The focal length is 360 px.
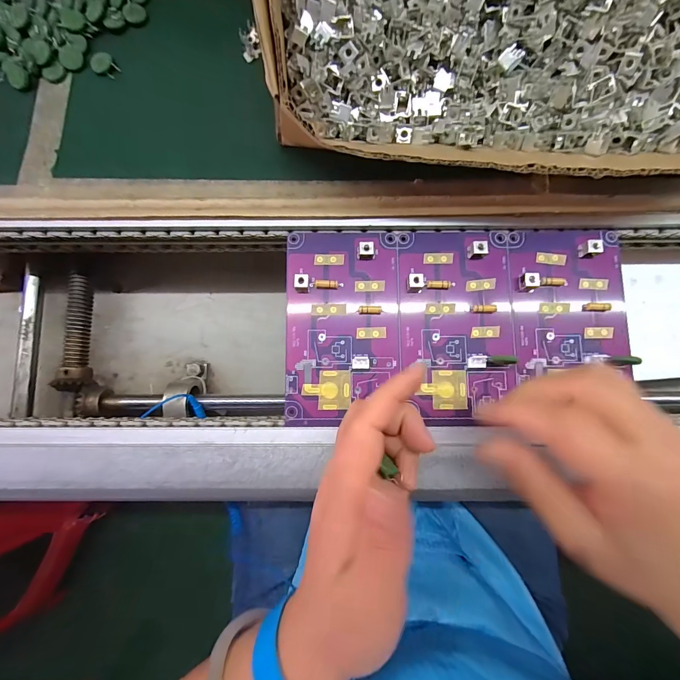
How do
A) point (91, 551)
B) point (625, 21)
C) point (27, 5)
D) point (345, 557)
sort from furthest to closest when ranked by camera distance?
point (91, 551)
point (27, 5)
point (625, 21)
point (345, 557)

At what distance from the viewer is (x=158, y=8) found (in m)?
0.292

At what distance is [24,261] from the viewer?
1.124ft

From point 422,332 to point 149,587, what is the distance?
4.453 ft

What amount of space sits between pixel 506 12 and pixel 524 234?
0.143m

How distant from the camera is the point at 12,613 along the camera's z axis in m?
0.842

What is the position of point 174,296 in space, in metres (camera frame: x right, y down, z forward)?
(-0.171, -0.045, 0.370)

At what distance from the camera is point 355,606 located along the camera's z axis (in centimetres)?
15.0

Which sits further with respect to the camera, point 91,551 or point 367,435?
point 91,551

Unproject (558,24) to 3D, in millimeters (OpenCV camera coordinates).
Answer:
(141, -203, 231)

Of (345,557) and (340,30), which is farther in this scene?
(340,30)

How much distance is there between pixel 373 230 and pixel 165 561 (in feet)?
4.361

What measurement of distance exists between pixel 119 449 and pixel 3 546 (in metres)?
0.830

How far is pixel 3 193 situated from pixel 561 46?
398 mm

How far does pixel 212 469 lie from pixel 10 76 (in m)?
0.336

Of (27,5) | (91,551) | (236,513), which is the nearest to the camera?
(27,5)

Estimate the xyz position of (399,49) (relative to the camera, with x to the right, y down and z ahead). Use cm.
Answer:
(4.0, -19.3, 23.9)

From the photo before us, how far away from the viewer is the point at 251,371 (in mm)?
382

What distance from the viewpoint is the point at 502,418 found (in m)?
0.182

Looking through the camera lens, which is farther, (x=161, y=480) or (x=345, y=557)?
(x=161, y=480)

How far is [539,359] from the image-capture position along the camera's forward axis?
0.858 ft

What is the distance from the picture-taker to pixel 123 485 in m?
0.243

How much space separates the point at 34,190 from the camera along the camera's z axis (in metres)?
0.262
